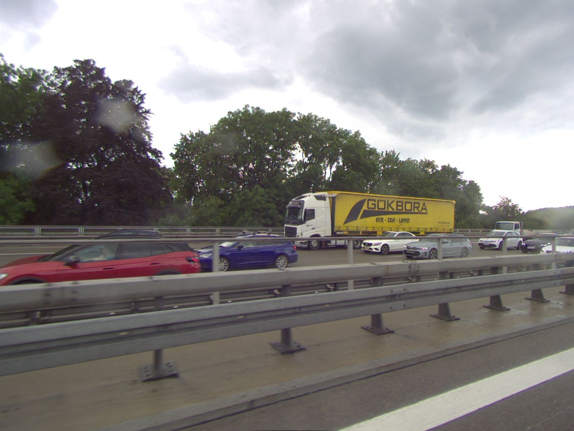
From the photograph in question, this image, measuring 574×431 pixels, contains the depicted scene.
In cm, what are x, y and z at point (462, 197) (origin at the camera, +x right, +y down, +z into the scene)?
(3192, -310, 6339)

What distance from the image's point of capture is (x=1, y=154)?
34.8 meters

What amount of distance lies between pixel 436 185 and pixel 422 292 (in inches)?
2493

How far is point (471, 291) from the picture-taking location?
494 cm

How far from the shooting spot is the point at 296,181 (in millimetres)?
42645

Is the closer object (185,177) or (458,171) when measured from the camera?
(185,177)

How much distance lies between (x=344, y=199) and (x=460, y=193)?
46.4m

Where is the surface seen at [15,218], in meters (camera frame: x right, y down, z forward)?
(-21.77, 0.22, 28.86)

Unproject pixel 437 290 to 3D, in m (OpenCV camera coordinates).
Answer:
(1.99, 0.95, 4.60)

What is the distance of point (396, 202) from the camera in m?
28.6

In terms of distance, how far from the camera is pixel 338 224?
2589 centimetres

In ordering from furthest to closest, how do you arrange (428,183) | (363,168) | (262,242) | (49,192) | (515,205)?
(515,205) → (428,183) → (363,168) → (49,192) → (262,242)

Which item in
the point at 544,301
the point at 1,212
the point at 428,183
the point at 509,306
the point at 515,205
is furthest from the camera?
the point at 515,205

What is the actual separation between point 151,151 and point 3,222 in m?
13.2

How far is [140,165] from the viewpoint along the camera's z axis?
3595 centimetres

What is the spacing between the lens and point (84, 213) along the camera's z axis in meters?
32.4

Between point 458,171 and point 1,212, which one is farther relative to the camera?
point 458,171

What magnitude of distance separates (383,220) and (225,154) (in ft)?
76.1

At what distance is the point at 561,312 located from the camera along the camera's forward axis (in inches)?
207

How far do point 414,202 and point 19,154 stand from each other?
38.3m

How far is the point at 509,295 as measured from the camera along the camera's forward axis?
245 inches

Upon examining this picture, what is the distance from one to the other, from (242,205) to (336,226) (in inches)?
633
